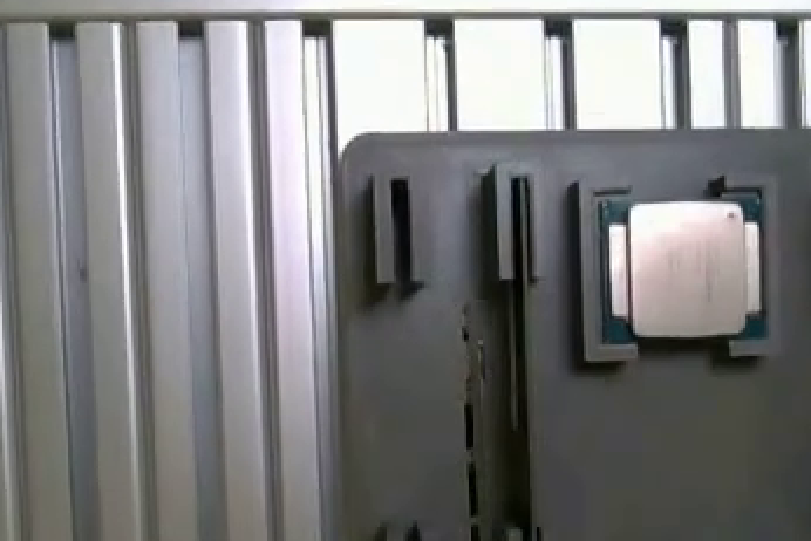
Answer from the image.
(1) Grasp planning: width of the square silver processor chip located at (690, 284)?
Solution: 3.8 cm
